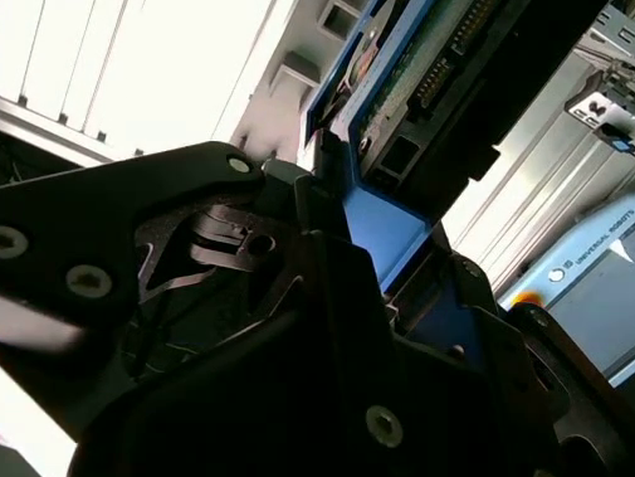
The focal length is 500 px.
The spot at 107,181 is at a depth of 3.4 inches.
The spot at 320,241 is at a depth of 3.8 inches.
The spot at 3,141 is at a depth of 54.0 inches.
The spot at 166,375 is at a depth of 2.7 inches.
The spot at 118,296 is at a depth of 2.8 inches.
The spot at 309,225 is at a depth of 4.1 inches.
